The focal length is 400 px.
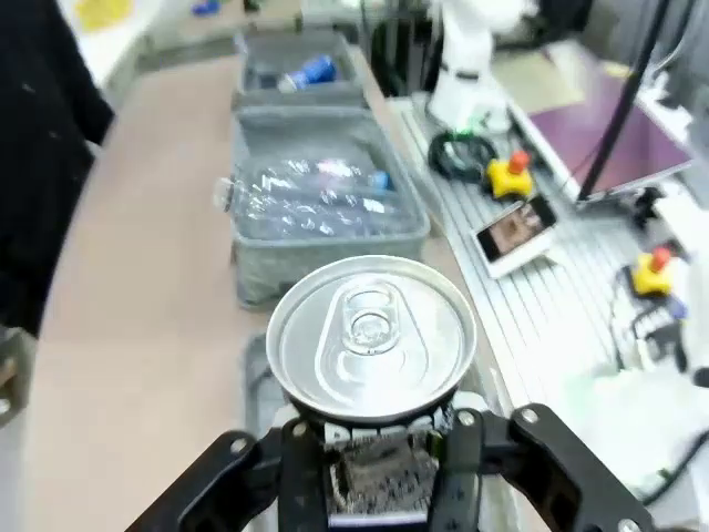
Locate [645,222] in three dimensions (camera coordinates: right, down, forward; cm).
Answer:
(63.8, -11.1, 72.2)

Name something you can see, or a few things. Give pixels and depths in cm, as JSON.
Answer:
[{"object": "blue can", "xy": [307, 74], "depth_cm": 75.3}]

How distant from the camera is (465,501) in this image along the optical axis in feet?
0.242

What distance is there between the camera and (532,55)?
1.050 meters

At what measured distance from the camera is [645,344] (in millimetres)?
564

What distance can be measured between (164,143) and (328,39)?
1.431ft

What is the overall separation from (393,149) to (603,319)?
0.477 meters

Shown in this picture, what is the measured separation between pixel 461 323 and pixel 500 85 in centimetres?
111.4

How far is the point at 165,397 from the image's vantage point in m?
0.403

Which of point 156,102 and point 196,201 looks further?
point 156,102

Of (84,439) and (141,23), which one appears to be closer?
(84,439)

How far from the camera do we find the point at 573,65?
3.257 ft

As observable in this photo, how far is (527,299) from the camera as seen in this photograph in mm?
655

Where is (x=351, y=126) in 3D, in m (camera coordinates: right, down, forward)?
(-0.007, -0.232, 0.614)

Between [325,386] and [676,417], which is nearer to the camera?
[325,386]

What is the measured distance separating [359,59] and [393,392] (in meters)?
0.989

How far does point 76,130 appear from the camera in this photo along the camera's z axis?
0.624 meters

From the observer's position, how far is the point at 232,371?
0.428 metres
